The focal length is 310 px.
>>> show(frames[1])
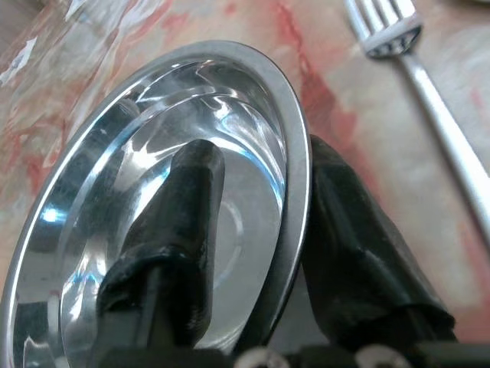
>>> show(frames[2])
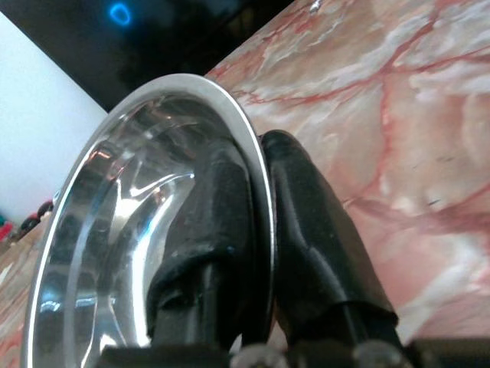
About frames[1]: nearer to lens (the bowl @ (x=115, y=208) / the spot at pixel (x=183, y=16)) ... The bowl @ (x=115, y=208).
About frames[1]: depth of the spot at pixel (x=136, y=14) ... 12.9 inches.
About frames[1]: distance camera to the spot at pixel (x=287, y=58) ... 6.5 inches.
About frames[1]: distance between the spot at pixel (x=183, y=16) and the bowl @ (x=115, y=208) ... 7.2 inches.
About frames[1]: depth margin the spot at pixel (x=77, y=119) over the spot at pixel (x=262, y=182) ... 6.4 inches.
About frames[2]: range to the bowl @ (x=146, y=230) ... 6.5 inches.
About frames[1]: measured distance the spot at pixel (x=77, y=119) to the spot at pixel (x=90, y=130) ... 5.9 inches.
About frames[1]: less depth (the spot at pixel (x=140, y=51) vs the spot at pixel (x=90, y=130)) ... The spot at pixel (x=90, y=130).
